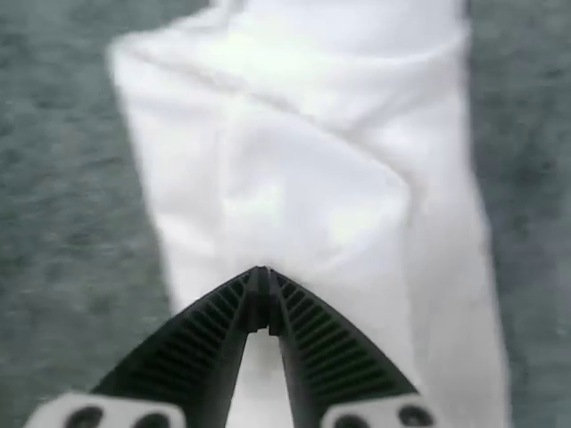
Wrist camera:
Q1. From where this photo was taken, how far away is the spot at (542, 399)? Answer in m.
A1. Approximately 0.164 m

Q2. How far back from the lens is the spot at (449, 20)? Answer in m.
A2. Approximately 0.121 m

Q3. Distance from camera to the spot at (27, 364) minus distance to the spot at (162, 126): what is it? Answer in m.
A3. Approximately 0.020 m

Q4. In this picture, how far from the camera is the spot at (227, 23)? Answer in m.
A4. Approximately 0.118 m

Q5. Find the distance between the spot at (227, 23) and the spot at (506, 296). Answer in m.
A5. Approximately 0.134 m

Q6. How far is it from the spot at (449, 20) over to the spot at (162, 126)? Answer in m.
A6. Approximately 0.091 m

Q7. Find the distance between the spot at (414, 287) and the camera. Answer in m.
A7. Approximately 0.132 m

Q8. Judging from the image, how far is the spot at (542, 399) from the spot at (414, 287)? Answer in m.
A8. Approximately 0.086 m

